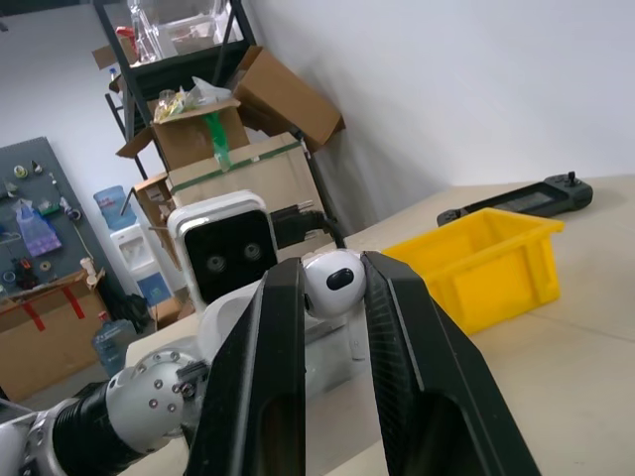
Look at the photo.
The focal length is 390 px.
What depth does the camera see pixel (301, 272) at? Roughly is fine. 9 cm
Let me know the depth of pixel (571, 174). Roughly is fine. 60 cm
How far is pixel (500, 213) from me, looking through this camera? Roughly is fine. 45 cm
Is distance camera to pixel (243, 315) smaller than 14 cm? yes
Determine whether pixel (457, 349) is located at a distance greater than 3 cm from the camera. yes
